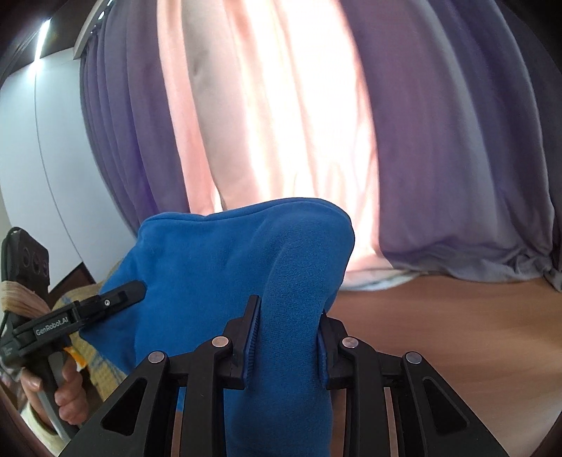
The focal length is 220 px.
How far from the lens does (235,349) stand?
0.240ft

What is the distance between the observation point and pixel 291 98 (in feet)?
0.990

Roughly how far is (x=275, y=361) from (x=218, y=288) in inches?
2.60

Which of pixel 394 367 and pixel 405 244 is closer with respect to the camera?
pixel 394 367

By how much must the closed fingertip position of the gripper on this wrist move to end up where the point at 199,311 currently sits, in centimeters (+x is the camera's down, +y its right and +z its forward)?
(1.0, -5.8, 0.0)

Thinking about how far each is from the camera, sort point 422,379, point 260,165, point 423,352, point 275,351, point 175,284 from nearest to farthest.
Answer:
point 422,379 → point 275,351 → point 175,284 → point 423,352 → point 260,165

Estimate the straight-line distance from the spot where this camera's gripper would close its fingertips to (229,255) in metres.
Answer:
0.047

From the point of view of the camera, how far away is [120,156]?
1.575 ft

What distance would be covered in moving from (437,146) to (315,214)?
289 mm

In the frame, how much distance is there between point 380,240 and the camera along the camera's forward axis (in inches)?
17.28

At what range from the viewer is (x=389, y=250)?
1.440 feet

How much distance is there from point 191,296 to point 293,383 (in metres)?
0.093

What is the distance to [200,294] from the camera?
134 millimetres

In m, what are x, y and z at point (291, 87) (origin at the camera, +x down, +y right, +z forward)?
(-0.252, 0.010, 0.289)

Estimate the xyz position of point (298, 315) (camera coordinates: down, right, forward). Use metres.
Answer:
(0.032, 0.006, 0.089)

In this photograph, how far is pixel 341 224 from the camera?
0.403 ft

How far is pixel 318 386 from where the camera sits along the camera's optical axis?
0.251 feet

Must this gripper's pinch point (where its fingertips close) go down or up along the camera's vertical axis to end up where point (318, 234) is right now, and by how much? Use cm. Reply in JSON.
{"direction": "up", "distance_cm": 4.0}

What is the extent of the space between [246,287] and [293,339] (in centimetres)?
5.0

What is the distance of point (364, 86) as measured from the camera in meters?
0.298

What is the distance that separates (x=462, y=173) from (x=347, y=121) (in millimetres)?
214

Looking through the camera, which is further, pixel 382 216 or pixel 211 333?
pixel 382 216

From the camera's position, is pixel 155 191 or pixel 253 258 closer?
pixel 253 258

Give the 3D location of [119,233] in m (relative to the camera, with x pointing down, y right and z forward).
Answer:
(-0.030, -0.735, 0.753)

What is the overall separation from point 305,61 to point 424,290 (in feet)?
1.613

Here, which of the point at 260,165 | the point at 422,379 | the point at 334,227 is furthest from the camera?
the point at 260,165

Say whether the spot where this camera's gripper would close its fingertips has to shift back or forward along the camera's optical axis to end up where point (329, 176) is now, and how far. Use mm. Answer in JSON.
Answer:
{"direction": "forward", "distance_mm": 207}
